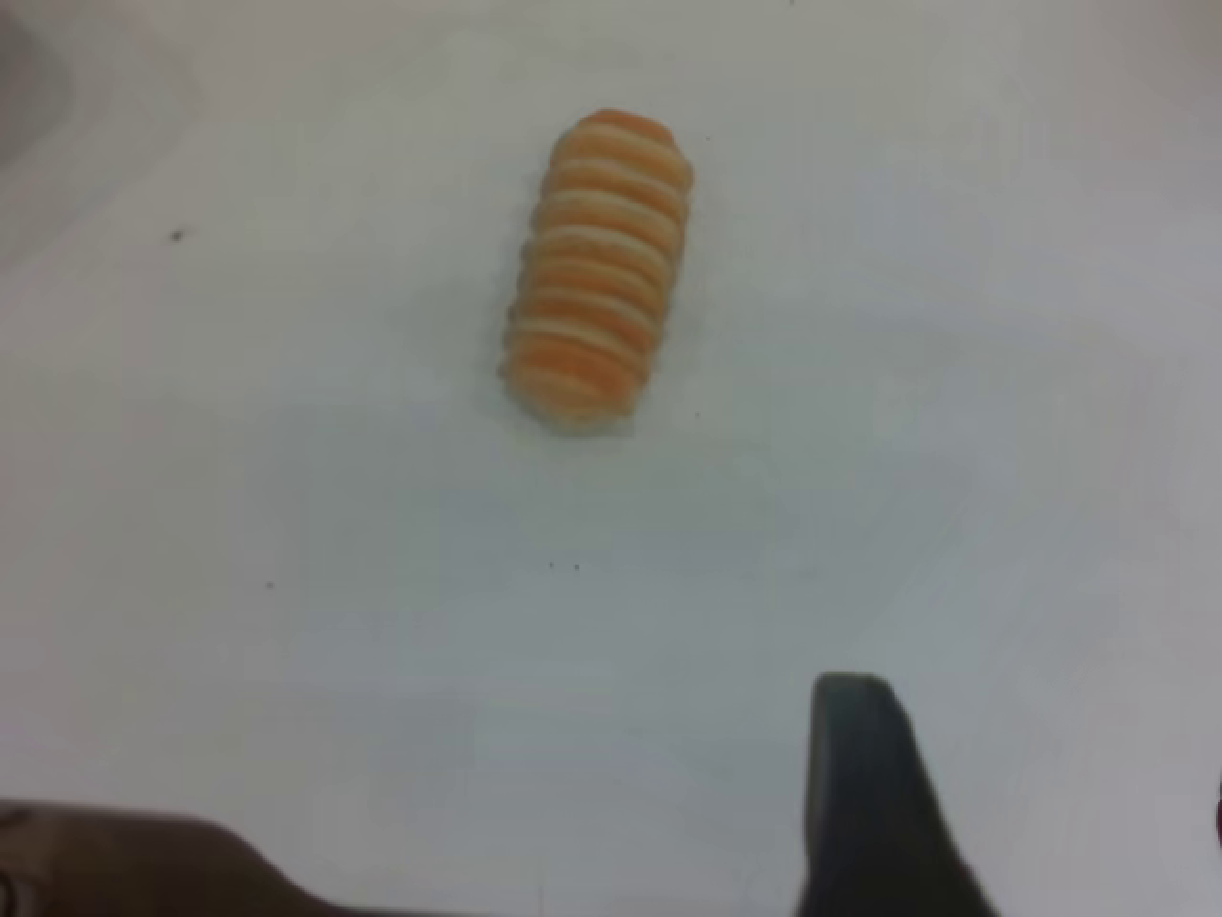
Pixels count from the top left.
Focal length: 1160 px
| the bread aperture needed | 6.3 cm |
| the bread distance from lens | 45.5 cm |
